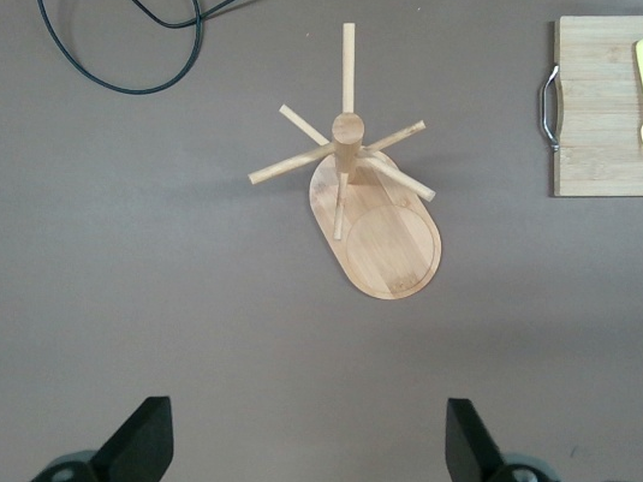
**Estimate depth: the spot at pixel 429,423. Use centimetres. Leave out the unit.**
64.0

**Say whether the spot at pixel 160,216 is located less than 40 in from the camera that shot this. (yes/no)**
yes

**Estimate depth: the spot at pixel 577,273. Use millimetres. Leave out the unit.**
629

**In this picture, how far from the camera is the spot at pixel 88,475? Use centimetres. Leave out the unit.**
11.0

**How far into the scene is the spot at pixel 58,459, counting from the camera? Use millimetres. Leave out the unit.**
659

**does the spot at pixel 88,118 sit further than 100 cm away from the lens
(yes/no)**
no

